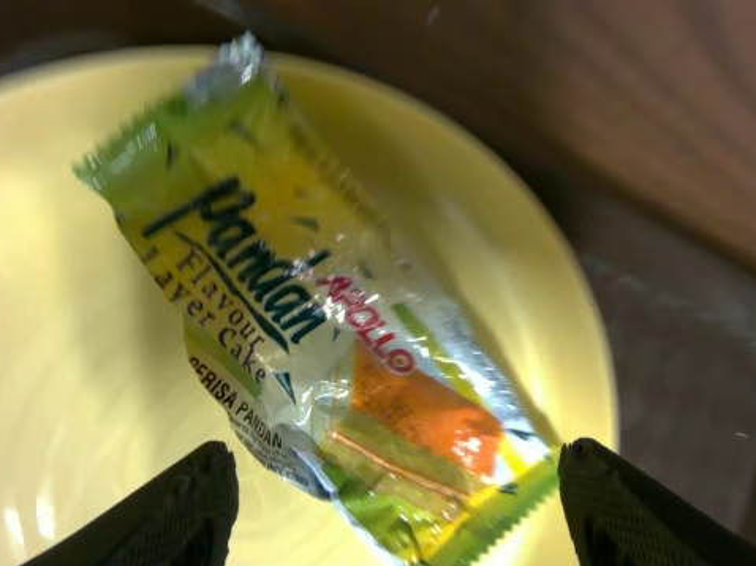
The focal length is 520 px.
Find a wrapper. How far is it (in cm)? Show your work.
Pixel: (356, 386)
Opposite edges: (220, 403), (408, 256)
Apparent span = √((408 - 220)² + (403 - 256)²) = 239 px
Real span ≈ 5.2 cm
Depth = focal length × real span / apparent span = 520 × 5.2 / 239 = 11.3 cm
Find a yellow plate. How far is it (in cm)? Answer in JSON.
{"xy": [48, 403], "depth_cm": 11.0}
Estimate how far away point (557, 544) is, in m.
0.146
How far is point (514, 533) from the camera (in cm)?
14.8
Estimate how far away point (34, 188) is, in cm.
9.7
